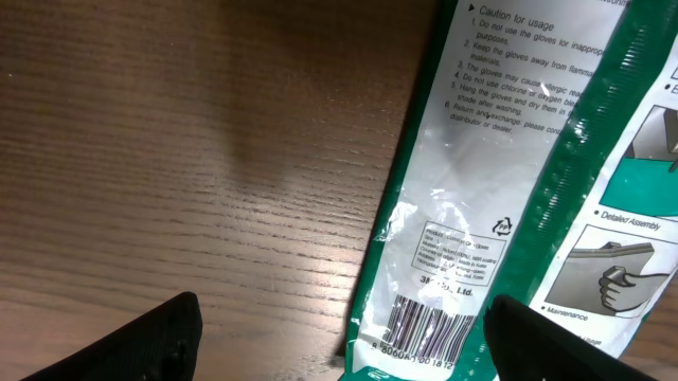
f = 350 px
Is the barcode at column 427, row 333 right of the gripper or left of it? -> right
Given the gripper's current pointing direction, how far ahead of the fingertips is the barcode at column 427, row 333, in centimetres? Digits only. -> 4.2
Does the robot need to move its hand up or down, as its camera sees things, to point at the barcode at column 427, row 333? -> down
